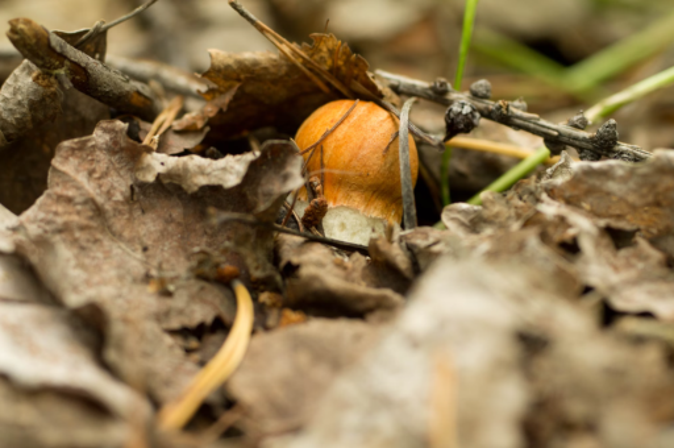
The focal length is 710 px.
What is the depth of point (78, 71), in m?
0.128
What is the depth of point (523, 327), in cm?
9.2
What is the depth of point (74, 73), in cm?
12.8
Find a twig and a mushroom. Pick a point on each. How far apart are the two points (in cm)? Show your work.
Twig: pixel (516, 120), depth ≈ 14.2 cm
Mushroom: pixel (356, 168), depth ≈ 13.1 cm
Gap in the image plane ≈ 3.4 cm
Depth gap = 14.2 - 13.1 = 1.1 cm
Distance = √(gap in the image plane² + depth gap²) = √(3.4² + 1.1²) = 3.6 cm
